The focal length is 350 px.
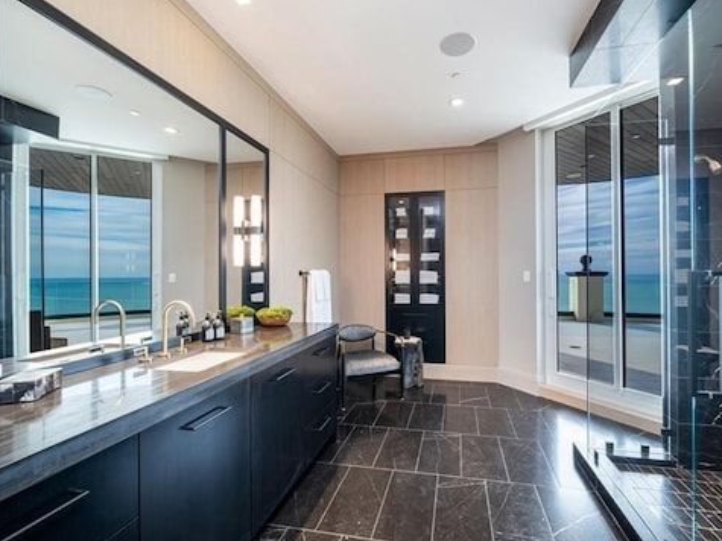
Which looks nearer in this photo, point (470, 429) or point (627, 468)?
point (627, 468)

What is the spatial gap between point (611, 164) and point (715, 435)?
2158 mm

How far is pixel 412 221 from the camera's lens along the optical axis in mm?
4381

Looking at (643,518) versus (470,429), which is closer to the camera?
(643,518)

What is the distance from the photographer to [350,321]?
460 cm

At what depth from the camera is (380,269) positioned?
4.49 metres

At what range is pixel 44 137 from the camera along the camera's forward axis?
147 cm

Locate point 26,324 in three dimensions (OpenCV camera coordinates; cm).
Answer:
(-120, 20, 142)

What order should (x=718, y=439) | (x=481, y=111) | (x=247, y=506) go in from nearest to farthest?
(x=247, y=506), (x=718, y=439), (x=481, y=111)

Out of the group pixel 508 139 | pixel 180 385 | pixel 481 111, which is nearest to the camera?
pixel 180 385

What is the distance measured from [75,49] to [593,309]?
3781mm

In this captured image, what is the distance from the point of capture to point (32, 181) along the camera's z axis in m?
1.42

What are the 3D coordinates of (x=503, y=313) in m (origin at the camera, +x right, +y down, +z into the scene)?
(1.71, 0.51, 3.93)

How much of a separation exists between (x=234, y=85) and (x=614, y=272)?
3.34 metres

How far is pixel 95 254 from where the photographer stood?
1.70 metres

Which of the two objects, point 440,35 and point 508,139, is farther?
point 508,139

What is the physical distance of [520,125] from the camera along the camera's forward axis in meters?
3.55

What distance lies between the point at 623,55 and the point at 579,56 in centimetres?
25

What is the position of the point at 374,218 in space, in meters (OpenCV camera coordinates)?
(0.22, -0.68, 4.52)

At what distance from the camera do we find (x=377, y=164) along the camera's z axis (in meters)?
4.51

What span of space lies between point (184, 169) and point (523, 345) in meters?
3.55

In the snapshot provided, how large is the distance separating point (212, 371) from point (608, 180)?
3279 mm

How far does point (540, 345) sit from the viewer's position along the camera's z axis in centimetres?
357
